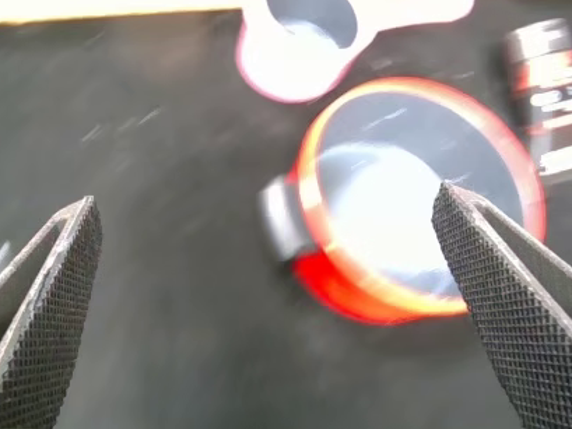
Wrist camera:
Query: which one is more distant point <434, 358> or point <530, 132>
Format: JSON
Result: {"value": "point <530, 132>"}
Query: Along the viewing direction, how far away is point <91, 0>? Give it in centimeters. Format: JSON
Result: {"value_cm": 32.4}
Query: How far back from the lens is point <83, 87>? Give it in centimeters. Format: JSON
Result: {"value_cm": 30.5}
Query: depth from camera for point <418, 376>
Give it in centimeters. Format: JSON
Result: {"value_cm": 29.6}
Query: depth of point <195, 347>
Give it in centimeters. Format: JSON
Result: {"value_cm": 26.2}
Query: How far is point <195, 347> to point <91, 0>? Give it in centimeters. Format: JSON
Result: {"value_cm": 26.4}
